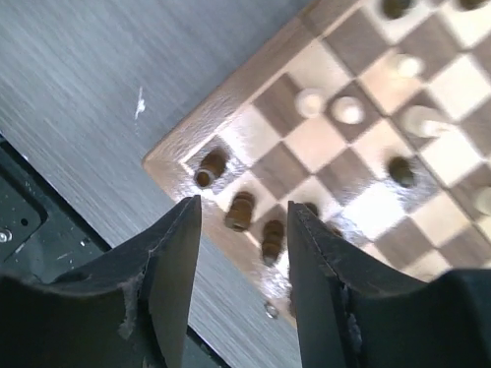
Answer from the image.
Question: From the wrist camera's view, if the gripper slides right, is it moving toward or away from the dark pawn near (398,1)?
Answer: Toward

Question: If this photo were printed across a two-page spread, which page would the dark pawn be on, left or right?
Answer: Right

